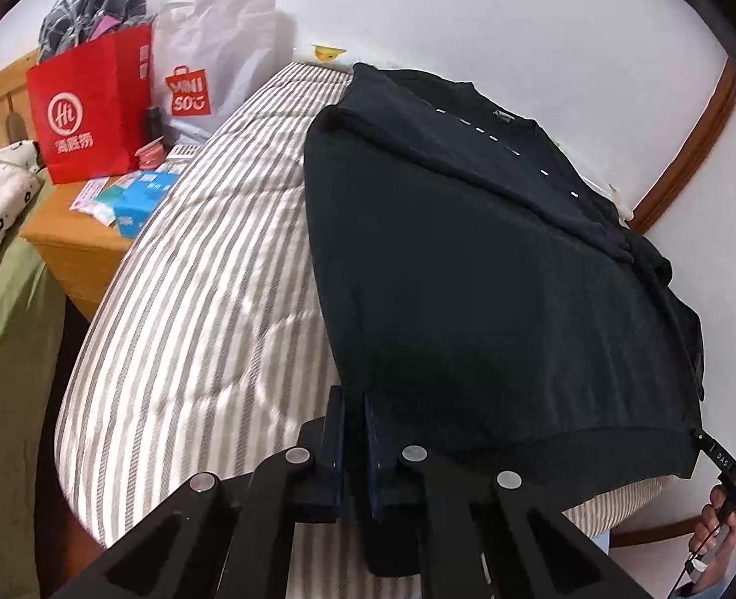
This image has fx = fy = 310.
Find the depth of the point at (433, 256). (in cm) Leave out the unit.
19.4
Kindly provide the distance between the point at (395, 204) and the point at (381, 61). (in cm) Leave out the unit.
42.2
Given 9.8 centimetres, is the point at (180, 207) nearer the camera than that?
no
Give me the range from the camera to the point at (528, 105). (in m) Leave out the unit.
0.491
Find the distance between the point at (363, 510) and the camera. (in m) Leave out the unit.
0.102
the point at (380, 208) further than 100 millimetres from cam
yes
